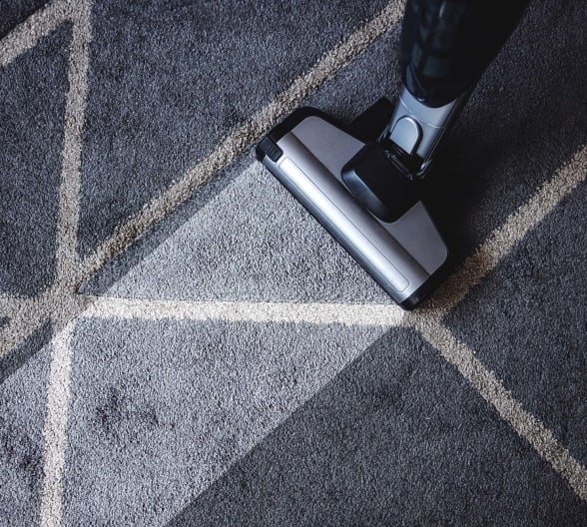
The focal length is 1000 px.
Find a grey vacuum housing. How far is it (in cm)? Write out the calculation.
Location: (358, 200)
Edge pixels: (289, 118), (434, 283)
Apparent size = √((434 - 289)² + (283 - 118)²) = 220 px
True size ≈ 26.0 cm
Distance = focal length · true size / apparent size = 1000 · 26.0 / 220 = 118.2 cm
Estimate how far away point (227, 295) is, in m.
1.23
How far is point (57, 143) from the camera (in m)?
1.25
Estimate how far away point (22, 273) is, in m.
1.23
